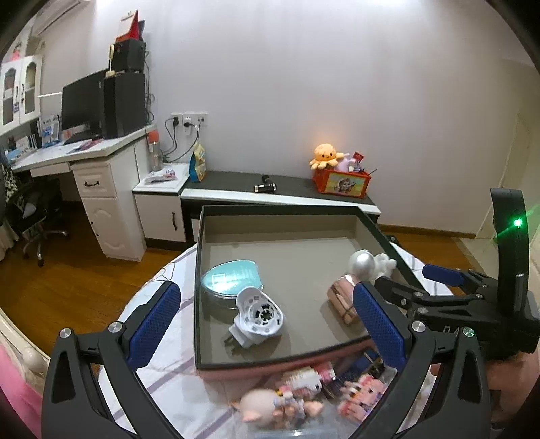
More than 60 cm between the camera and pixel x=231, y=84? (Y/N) Y
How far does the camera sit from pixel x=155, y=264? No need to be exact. about 115 cm
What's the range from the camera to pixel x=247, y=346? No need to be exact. about 18 cm
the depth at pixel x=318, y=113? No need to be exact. about 115 cm
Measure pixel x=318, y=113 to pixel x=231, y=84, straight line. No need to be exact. about 56 cm
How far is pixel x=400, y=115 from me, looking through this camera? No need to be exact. about 111 cm
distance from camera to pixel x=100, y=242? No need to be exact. about 101 cm
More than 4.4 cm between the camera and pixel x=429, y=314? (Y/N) Y
